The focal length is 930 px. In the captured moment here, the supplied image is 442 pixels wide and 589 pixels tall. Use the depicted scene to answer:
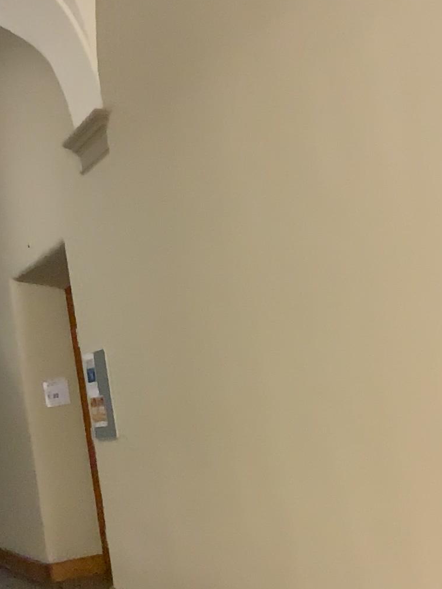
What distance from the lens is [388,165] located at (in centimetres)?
335

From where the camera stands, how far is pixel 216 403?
15.5 feet

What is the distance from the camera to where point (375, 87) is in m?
3.37

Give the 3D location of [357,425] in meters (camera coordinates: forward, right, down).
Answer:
(3.67, 0.53, 0.51)

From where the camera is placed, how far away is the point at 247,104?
417cm

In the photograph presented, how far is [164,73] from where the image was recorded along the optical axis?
193 inches

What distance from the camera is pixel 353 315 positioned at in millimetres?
3623

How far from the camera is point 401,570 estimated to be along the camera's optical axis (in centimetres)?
351

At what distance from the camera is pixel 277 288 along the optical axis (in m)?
4.09

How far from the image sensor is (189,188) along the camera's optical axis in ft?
15.5
